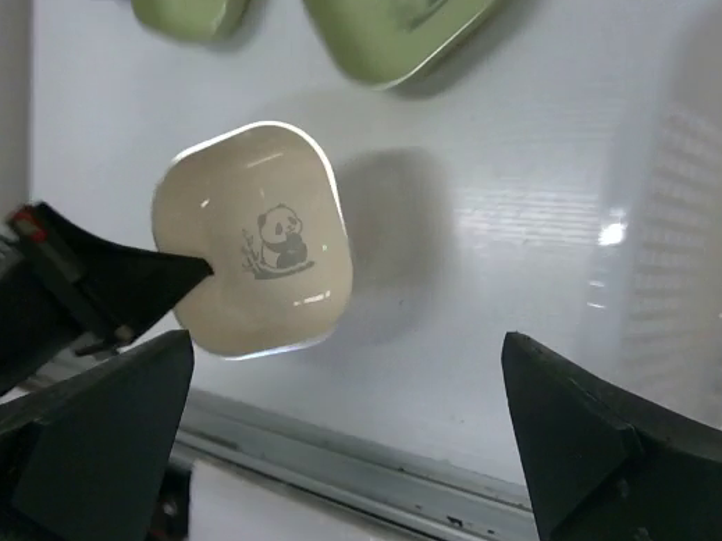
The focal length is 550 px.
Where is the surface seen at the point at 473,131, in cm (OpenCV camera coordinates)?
(7.5, -9.2, 36.2)

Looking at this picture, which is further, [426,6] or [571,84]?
[426,6]

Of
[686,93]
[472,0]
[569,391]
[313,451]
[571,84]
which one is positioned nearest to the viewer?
[569,391]

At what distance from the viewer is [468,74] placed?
1.193ft

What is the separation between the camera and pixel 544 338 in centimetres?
33.9

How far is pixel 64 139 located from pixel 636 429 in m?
0.71

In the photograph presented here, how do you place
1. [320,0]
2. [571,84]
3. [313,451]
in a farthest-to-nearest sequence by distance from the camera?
1. [313,451]
2. [320,0]
3. [571,84]

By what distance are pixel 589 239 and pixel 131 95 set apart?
48.1 cm

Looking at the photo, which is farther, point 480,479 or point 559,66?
point 480,479

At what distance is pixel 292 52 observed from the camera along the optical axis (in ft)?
1.47

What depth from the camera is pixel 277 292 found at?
385 mm

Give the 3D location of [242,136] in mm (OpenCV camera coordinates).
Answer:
(-77, -87, 356)

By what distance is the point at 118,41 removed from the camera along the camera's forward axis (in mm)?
584

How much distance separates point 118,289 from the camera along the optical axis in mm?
330

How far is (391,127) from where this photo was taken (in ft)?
1.30

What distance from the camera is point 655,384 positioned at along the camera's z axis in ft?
1.00

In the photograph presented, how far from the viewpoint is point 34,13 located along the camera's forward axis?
0.69 m

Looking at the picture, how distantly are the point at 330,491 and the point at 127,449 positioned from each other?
365mm

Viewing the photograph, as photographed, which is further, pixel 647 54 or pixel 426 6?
pixel 426 6

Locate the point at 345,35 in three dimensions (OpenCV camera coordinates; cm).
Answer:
(-1.1, -17.4, 40.4)

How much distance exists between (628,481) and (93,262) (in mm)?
316

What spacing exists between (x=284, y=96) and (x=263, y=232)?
137 millimetres

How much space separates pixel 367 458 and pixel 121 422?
0.34 m
